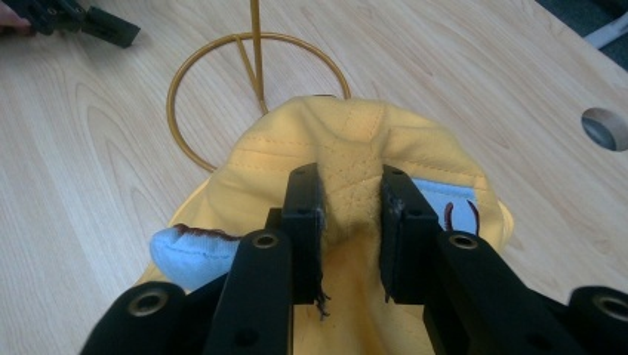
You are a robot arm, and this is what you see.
Prompt: Camera distance of pixel (92, 113), in meters?
Response: about 0.266 meters

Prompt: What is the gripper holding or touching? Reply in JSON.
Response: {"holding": "yellow cloth item with blue parts"}

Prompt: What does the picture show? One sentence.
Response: A black two-fingered gripper is closed around a fold of a yellow cloth item with blue parts, on a light wood-grain table.

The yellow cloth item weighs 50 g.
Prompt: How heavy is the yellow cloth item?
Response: 50 g

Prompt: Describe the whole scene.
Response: Two black gripper fingers pinch a yellow fabric item with blue parts and dark stitching over a pale wood-grain table. A thin yellow-brown loop lies behind the fabric, and part of another black device is at the top left. The table has a round hole near the right edge, and a dark floor shows in the top right corner.

Prompt: Say the depth of pixel (314, 287). Give it in meters.
Response: about 0.079 meters

Prompt: Find which of the hat @ (356, 159) and pixel (139, 194) lies farther from the camera.
Response: pixel (139, 194)

